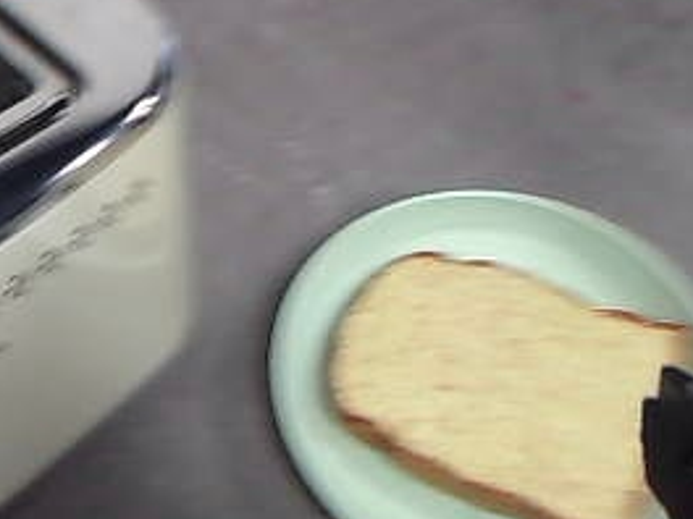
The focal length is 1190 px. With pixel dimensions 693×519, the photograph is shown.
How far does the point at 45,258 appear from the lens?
1.260 feet

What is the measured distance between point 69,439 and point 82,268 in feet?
0.35

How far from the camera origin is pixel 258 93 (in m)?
0.63

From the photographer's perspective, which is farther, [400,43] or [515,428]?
[400,43]

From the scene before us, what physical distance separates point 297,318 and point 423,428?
0.255ft

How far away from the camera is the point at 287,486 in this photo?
1.667ft

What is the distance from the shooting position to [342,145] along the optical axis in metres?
0.62

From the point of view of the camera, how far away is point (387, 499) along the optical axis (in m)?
0.50

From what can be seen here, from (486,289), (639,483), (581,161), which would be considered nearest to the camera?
(639,483)

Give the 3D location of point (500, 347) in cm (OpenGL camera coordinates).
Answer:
(6.7, -3.8, -53.1)

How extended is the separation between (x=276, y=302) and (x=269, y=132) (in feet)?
0.35

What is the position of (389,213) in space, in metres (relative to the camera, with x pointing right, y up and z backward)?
(0.021, 0.022, -0.568)

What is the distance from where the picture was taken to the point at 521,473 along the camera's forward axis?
496mm

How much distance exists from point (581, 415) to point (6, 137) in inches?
10.65

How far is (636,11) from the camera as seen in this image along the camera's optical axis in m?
0.69

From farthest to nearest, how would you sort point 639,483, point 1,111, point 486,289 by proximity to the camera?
point 486,289 → point 639,483 → point 1,111

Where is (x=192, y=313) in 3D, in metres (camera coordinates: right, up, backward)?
(-0.071, -0.025, -0.553)

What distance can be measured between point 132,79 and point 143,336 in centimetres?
12.6

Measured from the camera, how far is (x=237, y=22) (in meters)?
0.66

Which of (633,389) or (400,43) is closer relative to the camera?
(633,389)

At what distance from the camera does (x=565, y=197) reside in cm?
61.1

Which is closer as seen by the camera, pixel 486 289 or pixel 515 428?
pixel 515 428

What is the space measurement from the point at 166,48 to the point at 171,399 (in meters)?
0.18
